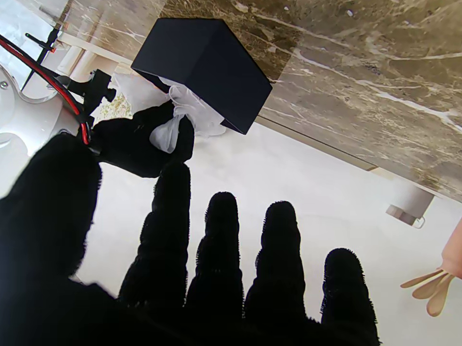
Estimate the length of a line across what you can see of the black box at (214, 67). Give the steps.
Physical span: about 17.2 cm
Opposite edges: (150, 31), (267, 97)
Apparent span = sqrt((267 - 150)^2 + (97 - 31)^2) = 134 px
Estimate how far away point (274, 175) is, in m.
0.599
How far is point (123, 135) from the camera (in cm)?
32.2
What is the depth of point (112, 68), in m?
0.846
